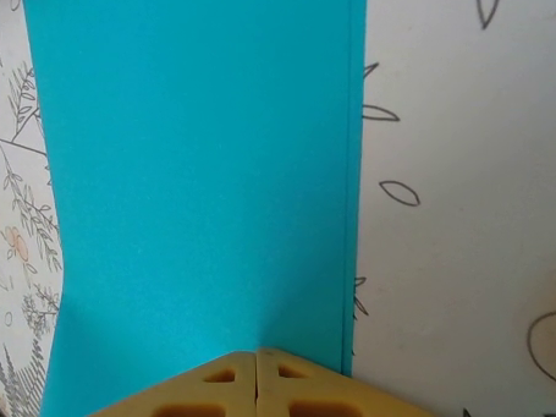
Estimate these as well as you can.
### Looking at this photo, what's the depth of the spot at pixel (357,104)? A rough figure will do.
6 centimeters

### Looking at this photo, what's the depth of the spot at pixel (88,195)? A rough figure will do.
12 centimeters

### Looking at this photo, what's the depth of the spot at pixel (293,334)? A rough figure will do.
8 centimeters

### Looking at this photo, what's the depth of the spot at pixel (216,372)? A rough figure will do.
8 centimeters

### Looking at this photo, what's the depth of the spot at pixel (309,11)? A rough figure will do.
7 centimeters

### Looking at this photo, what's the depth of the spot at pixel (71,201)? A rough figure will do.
13 centimeters

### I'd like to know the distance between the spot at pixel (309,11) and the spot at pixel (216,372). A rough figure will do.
6 centimeters

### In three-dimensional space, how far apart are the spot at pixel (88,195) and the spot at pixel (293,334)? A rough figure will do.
7 centimeters

